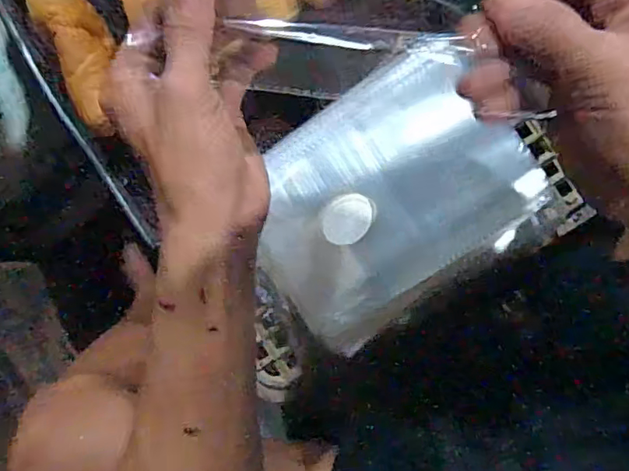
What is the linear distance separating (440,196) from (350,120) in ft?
0.302

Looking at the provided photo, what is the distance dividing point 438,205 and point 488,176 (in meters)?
0.042

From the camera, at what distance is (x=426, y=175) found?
405mm

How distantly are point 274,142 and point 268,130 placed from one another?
0.011 metres

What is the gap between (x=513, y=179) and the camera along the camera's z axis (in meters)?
0.394

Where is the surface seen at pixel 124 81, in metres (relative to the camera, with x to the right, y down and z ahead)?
(-0.088, -0.072, 0.246)

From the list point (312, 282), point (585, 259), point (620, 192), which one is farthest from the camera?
point (312, 282)

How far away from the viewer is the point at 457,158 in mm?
399

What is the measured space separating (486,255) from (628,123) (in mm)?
206

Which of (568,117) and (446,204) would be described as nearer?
(568,117)

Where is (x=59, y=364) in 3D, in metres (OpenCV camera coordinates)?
(-0.275, 0.139, 0.572)

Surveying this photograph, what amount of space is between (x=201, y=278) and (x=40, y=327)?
392 mm

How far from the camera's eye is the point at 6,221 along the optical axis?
1.702 feet

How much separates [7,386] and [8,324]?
59 mm

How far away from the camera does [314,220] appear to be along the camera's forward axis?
41.7cm

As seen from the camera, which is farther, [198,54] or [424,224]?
[424,224]

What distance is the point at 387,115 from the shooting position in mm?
407

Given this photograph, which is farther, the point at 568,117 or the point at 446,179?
the point at 446,179

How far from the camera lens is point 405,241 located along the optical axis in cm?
41.6

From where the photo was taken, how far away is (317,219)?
1.367 ft

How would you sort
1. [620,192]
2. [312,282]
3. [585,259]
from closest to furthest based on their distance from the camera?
1. [620,192]
2. [585,259]
3. [312,282]

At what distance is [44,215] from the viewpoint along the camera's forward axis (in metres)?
0.567

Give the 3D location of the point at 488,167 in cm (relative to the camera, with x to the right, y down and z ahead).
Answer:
(13.0, -5.1, 39.6)
